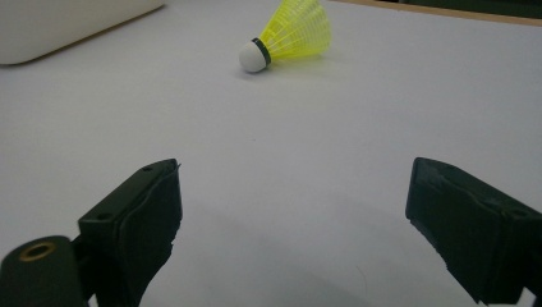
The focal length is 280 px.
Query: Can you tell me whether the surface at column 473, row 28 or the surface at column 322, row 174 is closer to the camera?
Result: The surface at column 322, row 174
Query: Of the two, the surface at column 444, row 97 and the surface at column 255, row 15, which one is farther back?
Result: The surface at column 255, row 15
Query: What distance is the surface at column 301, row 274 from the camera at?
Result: 127 mm
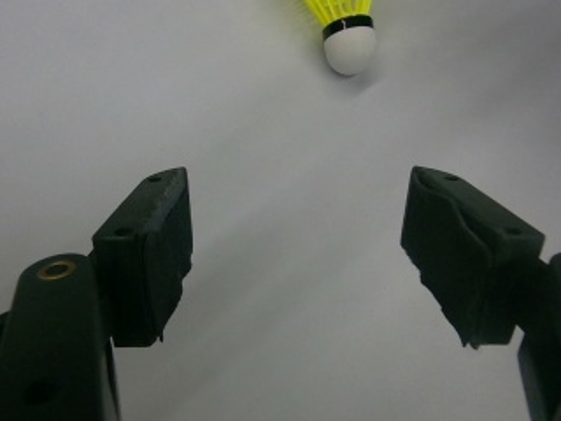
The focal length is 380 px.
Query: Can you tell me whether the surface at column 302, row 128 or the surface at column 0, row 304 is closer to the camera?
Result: The surface at column 0, row 304
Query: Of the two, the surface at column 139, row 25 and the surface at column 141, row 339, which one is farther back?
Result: The surface at column 139, row 25
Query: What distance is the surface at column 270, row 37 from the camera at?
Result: 217 mm
